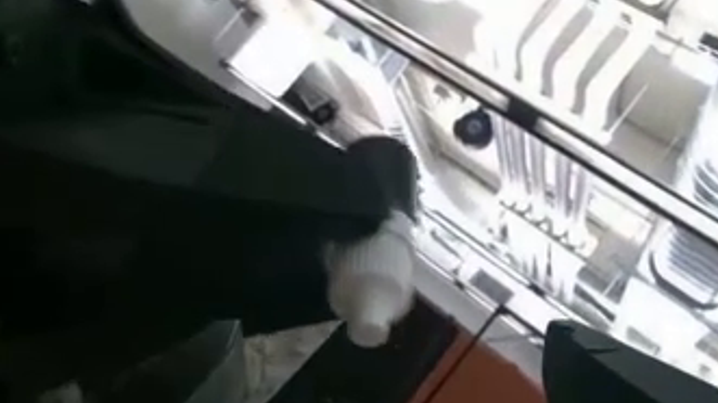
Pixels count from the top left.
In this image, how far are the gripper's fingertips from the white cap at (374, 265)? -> 2.1cm in a straight line.
